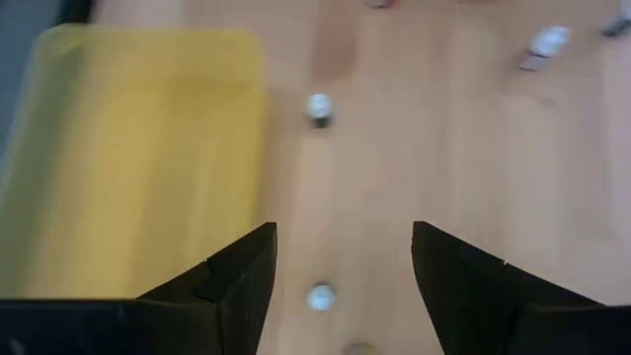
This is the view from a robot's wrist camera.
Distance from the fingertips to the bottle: one hundred seventy-six millimetres.
